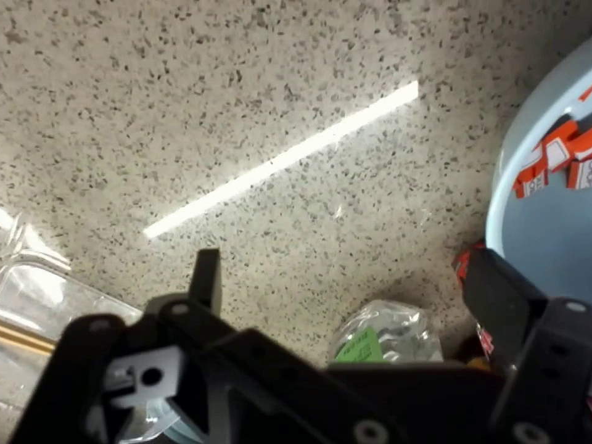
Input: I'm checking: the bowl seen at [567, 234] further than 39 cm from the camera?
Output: no
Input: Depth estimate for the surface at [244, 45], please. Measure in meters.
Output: 0.245 m
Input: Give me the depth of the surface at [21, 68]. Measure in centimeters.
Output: 25.1 cm
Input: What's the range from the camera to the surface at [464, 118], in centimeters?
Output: 27.1 cm
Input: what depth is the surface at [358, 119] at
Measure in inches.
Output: 10.7 in
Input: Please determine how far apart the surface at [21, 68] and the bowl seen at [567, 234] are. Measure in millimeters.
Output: 341 mm
